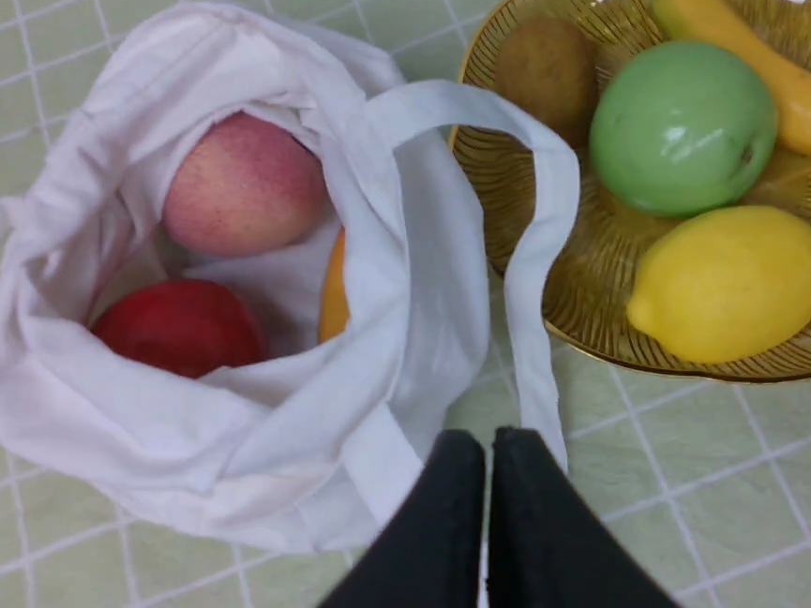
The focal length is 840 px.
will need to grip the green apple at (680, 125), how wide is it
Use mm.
78 mm

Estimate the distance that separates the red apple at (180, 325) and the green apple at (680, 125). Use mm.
222 mm

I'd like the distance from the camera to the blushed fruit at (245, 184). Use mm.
374 mm

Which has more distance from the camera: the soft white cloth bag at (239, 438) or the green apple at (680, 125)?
the green apple

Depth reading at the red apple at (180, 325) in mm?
346 mm

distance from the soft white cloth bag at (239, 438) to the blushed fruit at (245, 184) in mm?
134 mm

